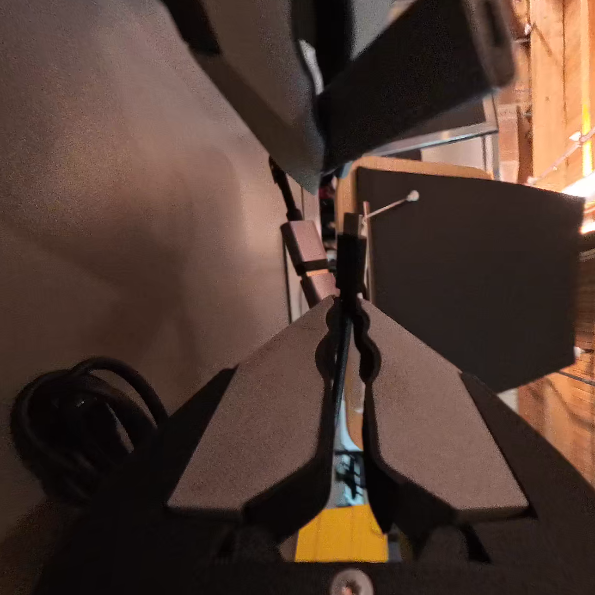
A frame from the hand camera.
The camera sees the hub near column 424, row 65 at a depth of 3.1 in.
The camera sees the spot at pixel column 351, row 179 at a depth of 15.9 in.
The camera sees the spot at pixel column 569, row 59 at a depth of 184.9 in.
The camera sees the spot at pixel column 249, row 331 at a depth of 12.6 in.
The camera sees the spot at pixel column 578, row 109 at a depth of 176.7 in.
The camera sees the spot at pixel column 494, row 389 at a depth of 18.9 in.
